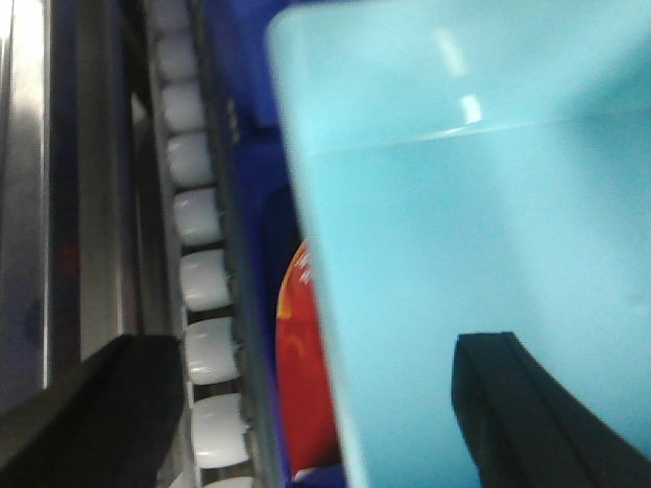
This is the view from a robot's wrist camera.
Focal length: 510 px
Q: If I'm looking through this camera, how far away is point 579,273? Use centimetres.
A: Its depth is about 27 centimetres.
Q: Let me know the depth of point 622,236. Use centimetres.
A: Looks like 28 centimetres.
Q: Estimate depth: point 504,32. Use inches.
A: I'd say 9 inches.
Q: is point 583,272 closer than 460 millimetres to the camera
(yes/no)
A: Yes
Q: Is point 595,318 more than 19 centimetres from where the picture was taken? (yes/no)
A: Yes
